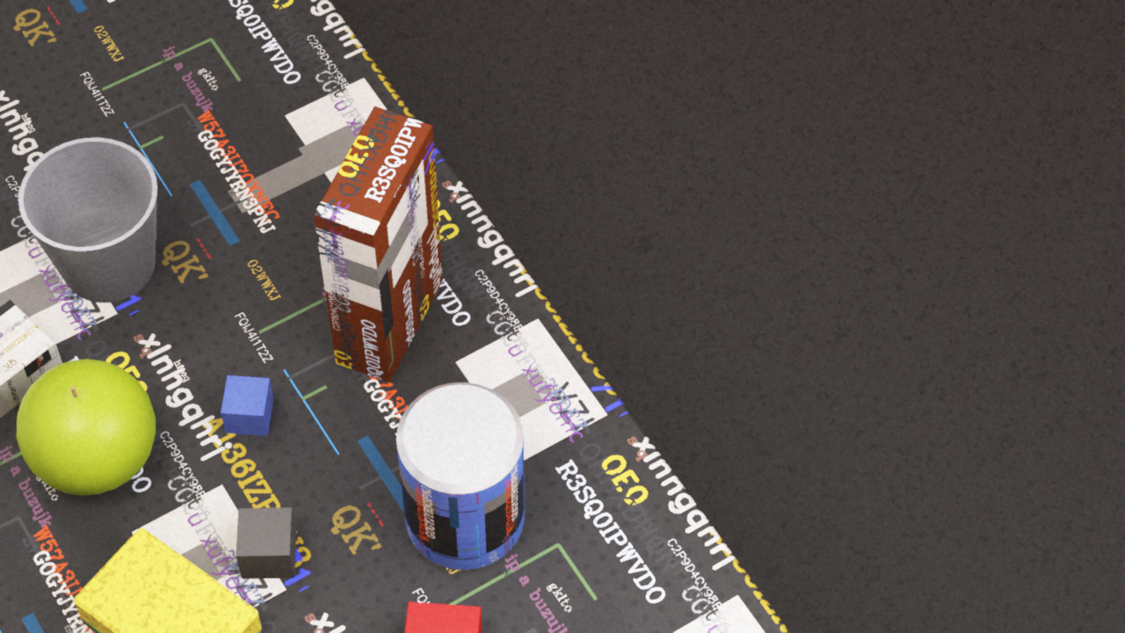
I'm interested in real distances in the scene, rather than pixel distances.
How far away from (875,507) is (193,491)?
1.075m

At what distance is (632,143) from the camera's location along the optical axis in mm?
2587

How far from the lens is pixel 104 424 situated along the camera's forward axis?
137.3cm

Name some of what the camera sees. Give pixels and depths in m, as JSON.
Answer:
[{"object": "can", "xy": [461, 475], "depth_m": 1.314}, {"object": "box", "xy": [381, 243], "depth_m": 1.345}]

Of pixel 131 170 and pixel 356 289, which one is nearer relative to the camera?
pixel 356 289

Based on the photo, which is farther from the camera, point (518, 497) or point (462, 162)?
point (462, 162)

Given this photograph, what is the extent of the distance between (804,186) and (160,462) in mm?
1257

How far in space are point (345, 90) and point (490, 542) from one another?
1.256ft

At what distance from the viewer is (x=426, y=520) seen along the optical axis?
4.442 feet

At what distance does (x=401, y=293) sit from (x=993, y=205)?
49.94 inches

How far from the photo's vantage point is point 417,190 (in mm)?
1383

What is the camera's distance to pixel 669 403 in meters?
2.410

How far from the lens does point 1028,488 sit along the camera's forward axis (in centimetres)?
236.1

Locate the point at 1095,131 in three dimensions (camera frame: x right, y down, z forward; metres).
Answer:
(0.607, -0.211, 2.601)

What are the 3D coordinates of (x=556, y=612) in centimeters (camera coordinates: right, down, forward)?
(-0.3, 18.0, 138.9)

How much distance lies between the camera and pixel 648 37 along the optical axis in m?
2.667

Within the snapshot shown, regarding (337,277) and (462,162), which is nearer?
(337,277)

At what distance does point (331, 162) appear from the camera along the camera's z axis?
61.53 inches
